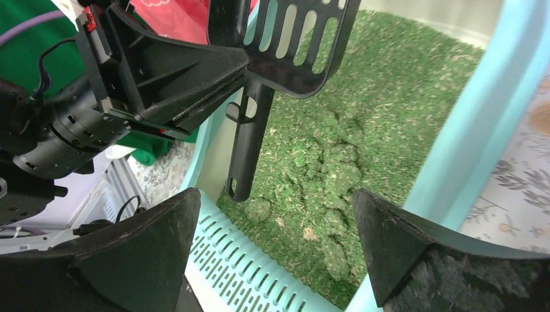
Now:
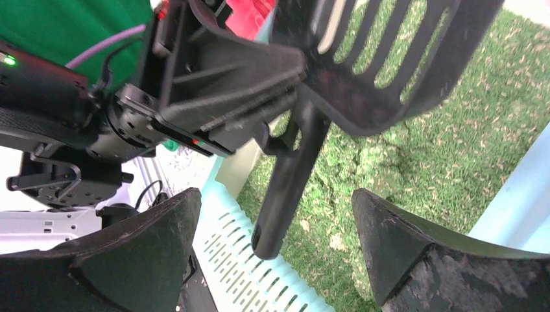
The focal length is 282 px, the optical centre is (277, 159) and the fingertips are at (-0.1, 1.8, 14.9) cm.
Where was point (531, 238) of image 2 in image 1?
[451, 210]
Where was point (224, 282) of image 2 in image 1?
[210, 278]
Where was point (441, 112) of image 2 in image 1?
[387, 114]
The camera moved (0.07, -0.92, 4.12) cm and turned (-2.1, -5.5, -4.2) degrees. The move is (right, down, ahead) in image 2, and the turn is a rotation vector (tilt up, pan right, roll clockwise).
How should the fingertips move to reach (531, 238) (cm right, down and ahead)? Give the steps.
In image 1: (451, 210)
Lens distortion: small
With the camera's turn undone = (451, 210) rotated by (2.1, 5.5, 4.2) degrees = (485, 217)
Parallax in x = 485 − 531 = -46 px
Pixels from centre = 485 − 277 = 208 px
Depth = (focal length × move right − pixels from centre × move ahead) ÷ parallax = (282 × 0.07 − 208 × 4.12) ÷ (-46) = (19.74 − 856.96) ÷ (-46) = -837.22 ÷ (-46) = 18.2 cm
Right of the camera ≈ 16.7 cm
Down from the camera ≈ 5.2 cm
From the fingertips = (right, down, depth) − fingertips = (16.7, 5.2, 18.2) − (-0.1, 1.8, 14.9) = (16.8, 3.4, 3.3) cm
Between the fingers? no
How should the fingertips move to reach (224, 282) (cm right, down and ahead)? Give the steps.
In image 1: (210, 278)
Lens distortion: small
With the camera's turn undone = (210, 278) rotated by (2.1, 5.5, 4.2) degrees = (231, 260)
Parallax in y = 260 − 282 = -22 px
Pixels from centre = 260 − 159 = 101 px
Depth = (focal length × move down − pixels from centre × move ahead) ÷ parallax = (282 × (-0.92) − 101 × 4.12) ÷ (-22) = (-259.44 − 416.12) ÷ (-22) = -675.56 ÷ (-22) = 30.7 cm
Right of the camera = (x − centre x) × depth ÷ focal length = (224 − 277) × 30.7 ÷ 282 = -5.8 cm
Down from the camera = (y − centre y) × depth ÷ focal length = (282 − 159) × 30.7 ÷ 282 = 13.4 cm
From the fingertips = (right, down, depth) − fingertips = (-5.8, 13.4, 30.7) − (-0.1, 1.8, 14.9) = (-5.7, 11.6, 15.8) cm
Between the fingers? no
